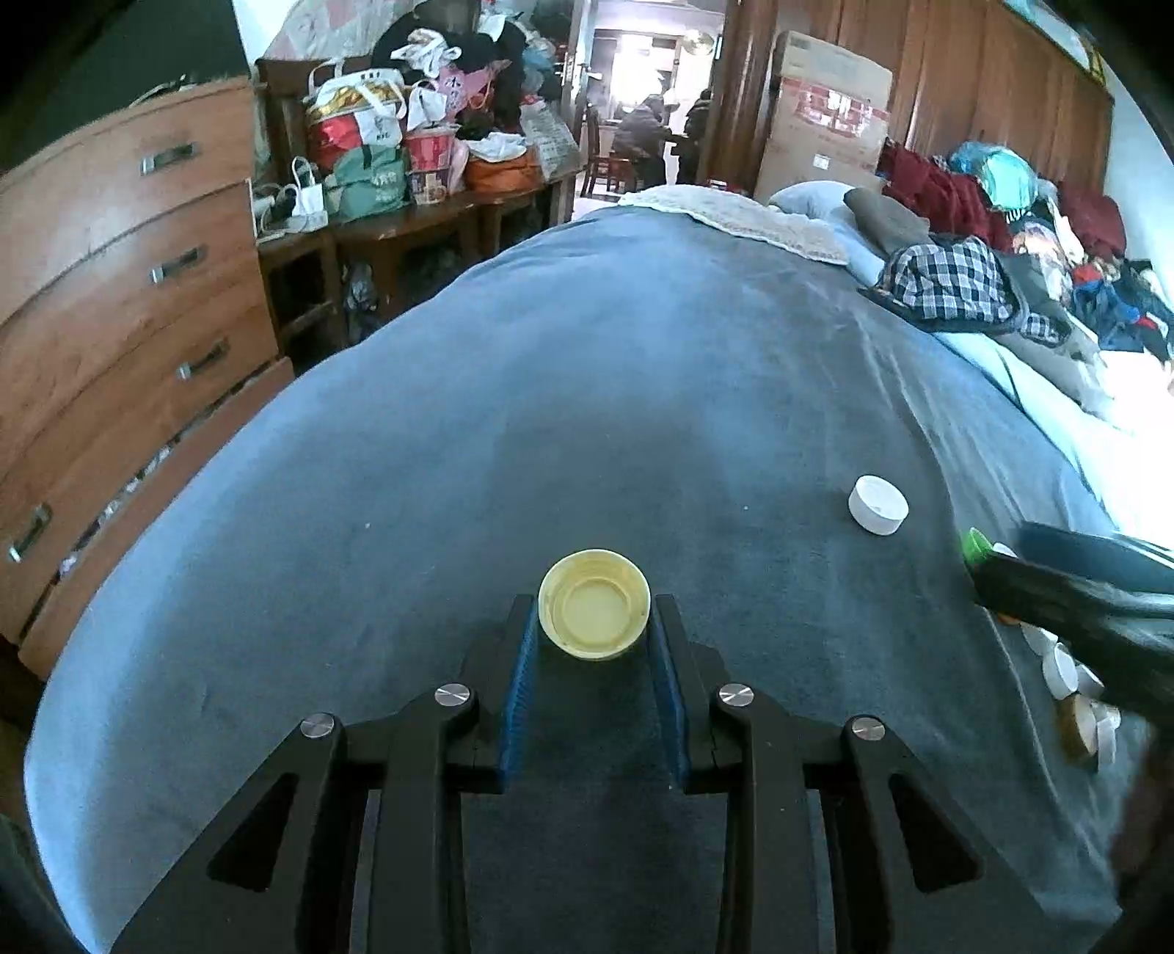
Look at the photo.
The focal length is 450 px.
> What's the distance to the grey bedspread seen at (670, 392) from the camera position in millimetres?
225mm
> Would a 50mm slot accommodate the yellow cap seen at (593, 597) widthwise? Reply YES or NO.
YES
